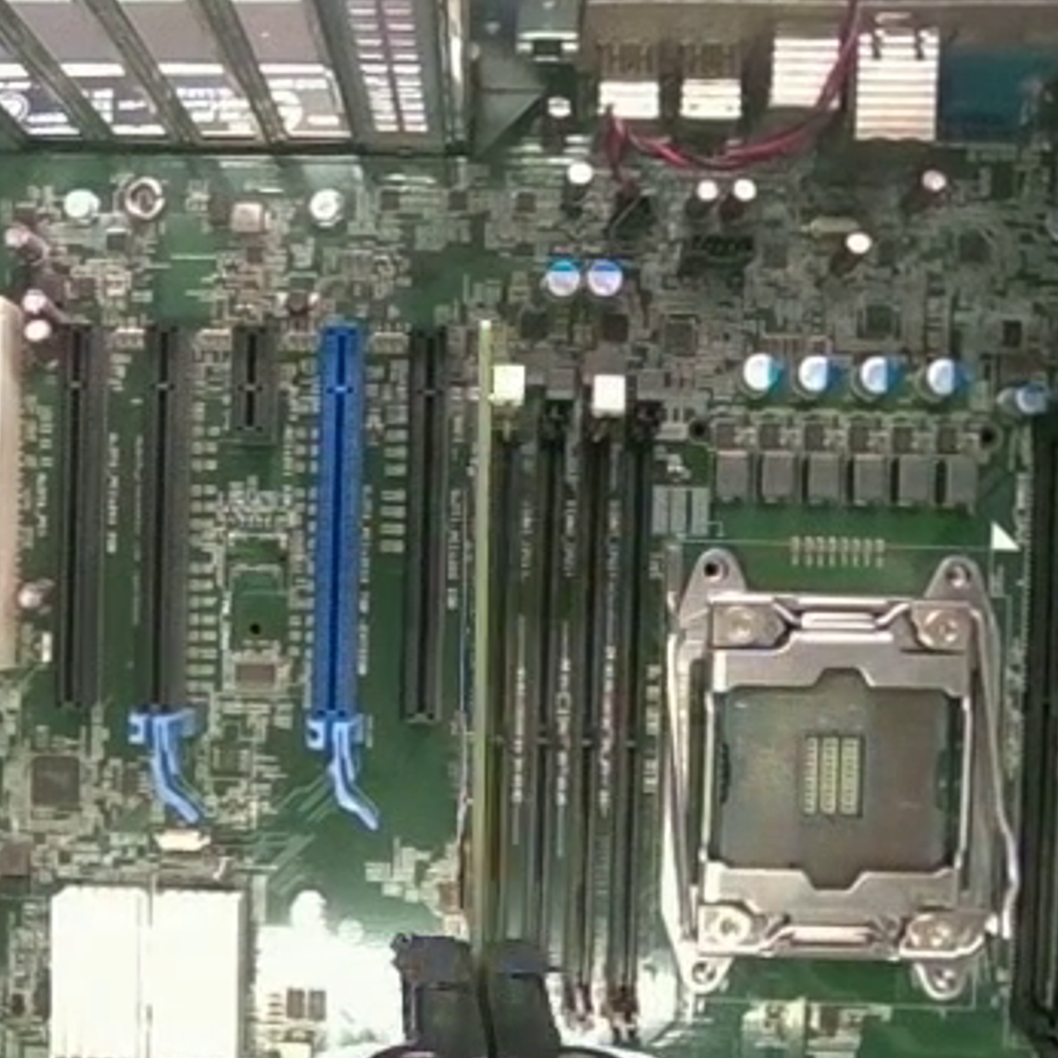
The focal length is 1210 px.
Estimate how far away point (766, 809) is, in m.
0.278
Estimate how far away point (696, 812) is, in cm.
28.0
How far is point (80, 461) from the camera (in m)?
0.279
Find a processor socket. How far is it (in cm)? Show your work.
Position in the image: (836, 830)
Edges: (837, 957), (842, 597)
Span in pixels = √((842 - 837)² + (957 - 597)²) = 360 px
Actual span ≈ 8.3 cm
Distance = focal length × actual span / span in pixels = 1210 × 8.3 / 360 = 27.9 cm
